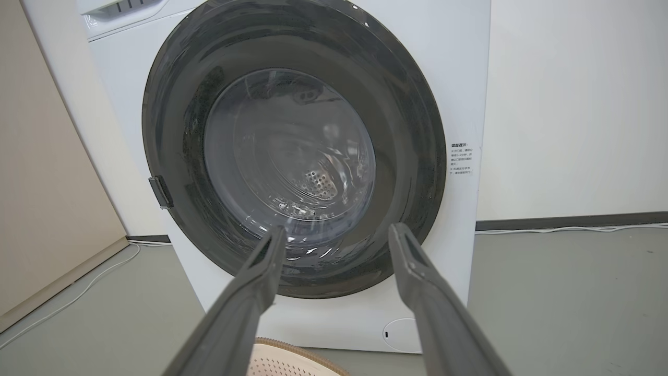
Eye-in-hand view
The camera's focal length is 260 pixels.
Prompt: Which is further off, point [131, 106] or point [170, 218]? Return JSON.
Response: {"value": "point [170, 218]"}

Prompt: Range to point [214, 48]? Use cm. Return JSON.
Response: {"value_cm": 34.6}

Prompt: I wonder if point [375, 247] is further away from the camera than point [360, 93]. Return JSON.
Response: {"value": true}

Prompt: Point [570, 142] is how far from the camera? Use cm. Return JSON.
Response: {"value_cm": 69.0}

Prompt: Distance between point [375, 247] and point [570, 142] please
Use cm. Return JSON.
Response: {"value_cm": 69.6}

